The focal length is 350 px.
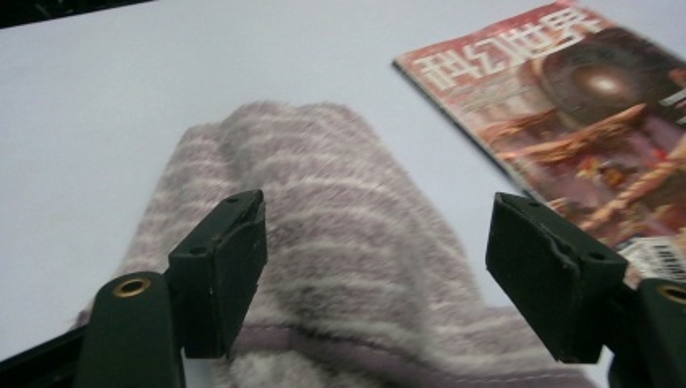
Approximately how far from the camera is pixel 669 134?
225 millimetres

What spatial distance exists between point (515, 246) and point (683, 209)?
0.576 ft

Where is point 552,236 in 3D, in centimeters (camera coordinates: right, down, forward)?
(4.6, 0.9, 7.7)

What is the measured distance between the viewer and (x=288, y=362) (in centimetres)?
13.2

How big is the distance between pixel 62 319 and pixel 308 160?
0.451 feet

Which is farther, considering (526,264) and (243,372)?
(243,372)

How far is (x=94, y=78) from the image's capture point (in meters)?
0.27

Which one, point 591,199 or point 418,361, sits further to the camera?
point 591,199

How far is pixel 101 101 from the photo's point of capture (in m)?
0.26

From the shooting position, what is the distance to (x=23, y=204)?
201 millimetres

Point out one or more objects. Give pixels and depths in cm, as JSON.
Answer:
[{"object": "cloth", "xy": [340, 210], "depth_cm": 13.8}, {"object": "magazine", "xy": [583, 122], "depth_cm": 23.3}]

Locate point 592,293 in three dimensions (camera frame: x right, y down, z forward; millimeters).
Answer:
(49, 19, 68)

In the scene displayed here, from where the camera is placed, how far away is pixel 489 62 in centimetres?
27.4

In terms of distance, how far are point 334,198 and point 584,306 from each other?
0.09m

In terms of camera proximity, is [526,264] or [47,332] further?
[47,332]

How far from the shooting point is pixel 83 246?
185 millimetres

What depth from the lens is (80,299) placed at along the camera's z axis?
0.549 ft

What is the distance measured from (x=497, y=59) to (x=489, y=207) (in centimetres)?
14.2
